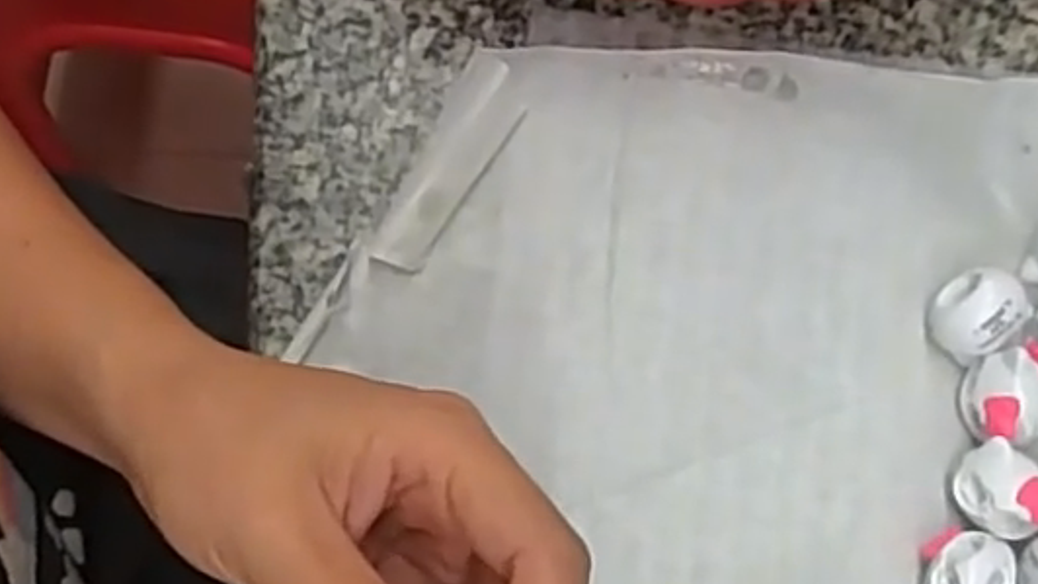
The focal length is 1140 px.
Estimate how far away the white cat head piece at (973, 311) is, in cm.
31.0
